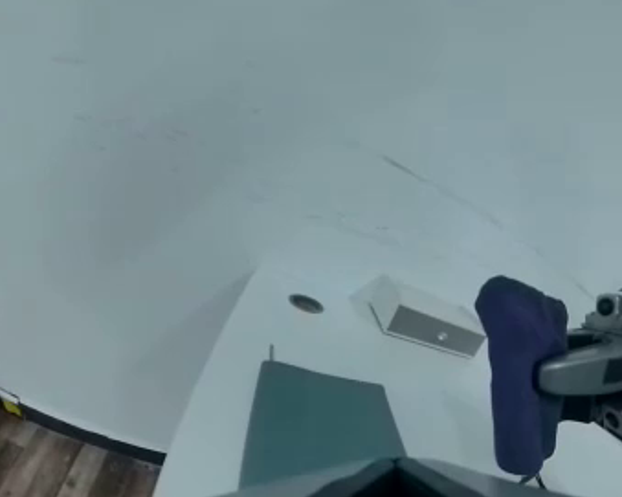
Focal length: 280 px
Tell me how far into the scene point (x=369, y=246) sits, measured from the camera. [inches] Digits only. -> 24.4
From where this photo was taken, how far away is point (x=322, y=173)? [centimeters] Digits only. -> 59.6
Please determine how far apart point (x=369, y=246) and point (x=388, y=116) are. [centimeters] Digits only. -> 28.2
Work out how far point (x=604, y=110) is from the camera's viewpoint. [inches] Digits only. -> 20.7
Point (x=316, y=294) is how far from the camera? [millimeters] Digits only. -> 579
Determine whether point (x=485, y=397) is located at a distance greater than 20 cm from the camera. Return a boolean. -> True
